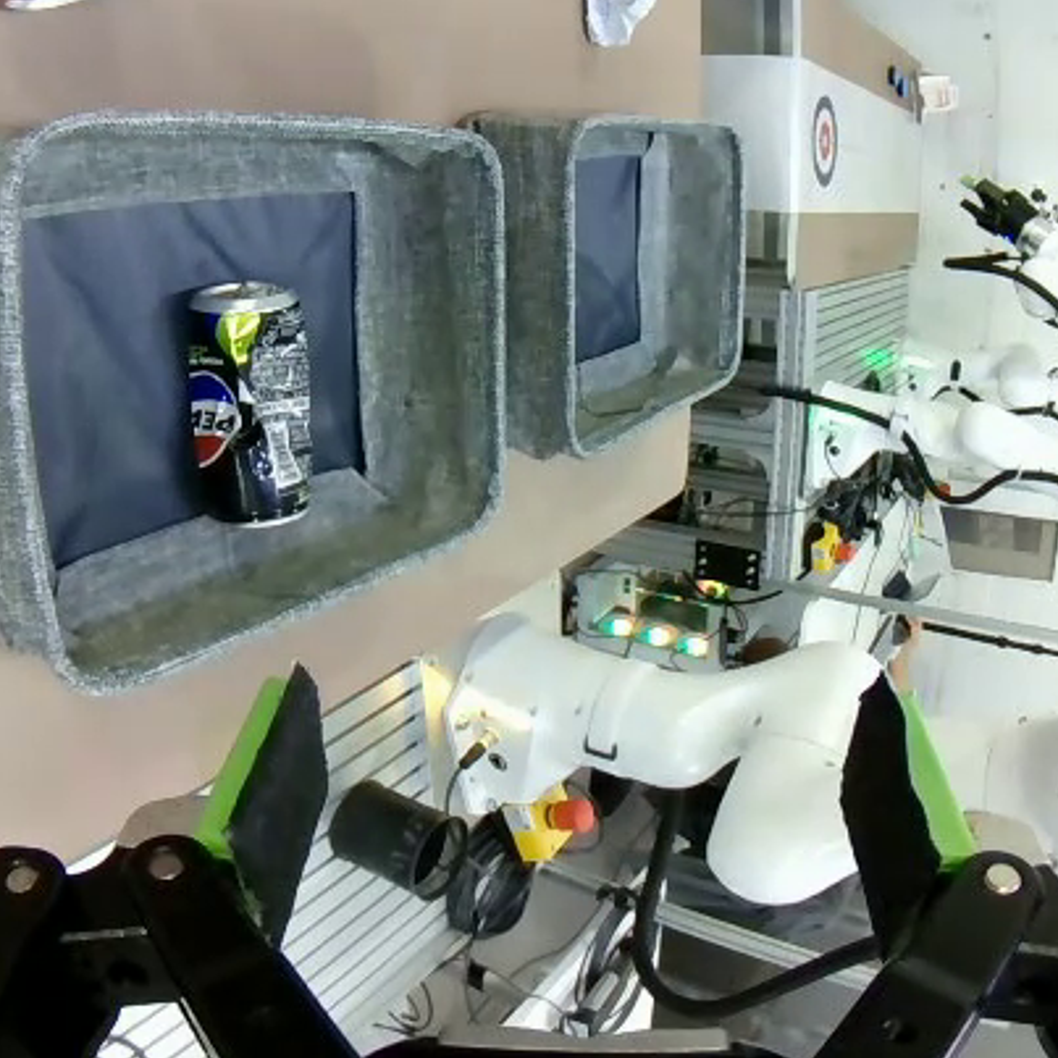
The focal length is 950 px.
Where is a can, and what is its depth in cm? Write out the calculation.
Position in the image: (248, 402)
Edges: (244, 285), (254, 526)
Span in pixels = sqrt((254 - 244)**2 + (526 - 285)**2) = 241 px
Physical span ~ 11.4 cm
Depth = focal length * physical span / span in pixels = 950 * 11.4 / 241 = 44.9 cm
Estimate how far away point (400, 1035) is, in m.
0.957
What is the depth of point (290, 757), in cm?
12.4
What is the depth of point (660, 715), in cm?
84.2
